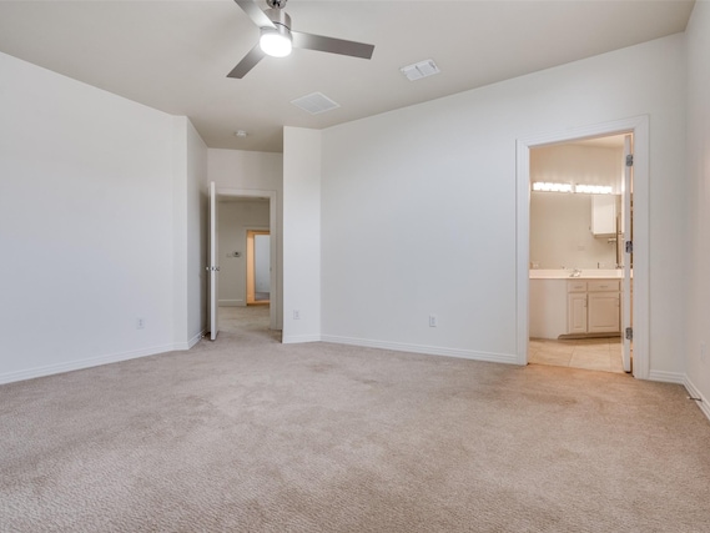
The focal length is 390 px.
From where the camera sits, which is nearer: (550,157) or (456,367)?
(456,367)

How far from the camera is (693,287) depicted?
253 centimetres

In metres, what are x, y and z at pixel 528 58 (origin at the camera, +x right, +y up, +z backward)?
(1.43, 1.71, -3.16)

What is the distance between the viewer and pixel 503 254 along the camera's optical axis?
3565 mm

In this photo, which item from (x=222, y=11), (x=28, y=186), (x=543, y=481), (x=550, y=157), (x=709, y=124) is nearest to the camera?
(x=543, y=481)

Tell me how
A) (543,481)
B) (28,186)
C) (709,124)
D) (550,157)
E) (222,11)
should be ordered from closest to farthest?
(543,481) → (709,124) → (222,11) → (28,186) → (550,157)

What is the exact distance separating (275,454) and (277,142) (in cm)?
449

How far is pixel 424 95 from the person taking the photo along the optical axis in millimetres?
3874

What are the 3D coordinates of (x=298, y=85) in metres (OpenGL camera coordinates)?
(-0.52, 1.71, -3.69)

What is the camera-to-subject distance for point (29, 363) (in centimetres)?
332

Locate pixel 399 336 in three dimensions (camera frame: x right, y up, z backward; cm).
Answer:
(49, -76, -422)

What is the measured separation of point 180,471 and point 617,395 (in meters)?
2.71

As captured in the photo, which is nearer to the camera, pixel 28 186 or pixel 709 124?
pixel 709 124

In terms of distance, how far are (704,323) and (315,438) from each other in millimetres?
2387

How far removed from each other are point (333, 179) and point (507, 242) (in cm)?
221

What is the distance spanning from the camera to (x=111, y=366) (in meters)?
3.69

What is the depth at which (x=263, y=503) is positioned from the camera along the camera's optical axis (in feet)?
4.80

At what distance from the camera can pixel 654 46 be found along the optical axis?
9.46ft

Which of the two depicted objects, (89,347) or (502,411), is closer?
(502,411)

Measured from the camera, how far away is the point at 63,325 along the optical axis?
355 cm

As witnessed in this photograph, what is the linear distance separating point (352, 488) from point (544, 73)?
3.58m

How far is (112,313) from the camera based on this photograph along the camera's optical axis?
392 centimetres

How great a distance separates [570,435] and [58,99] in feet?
15.3
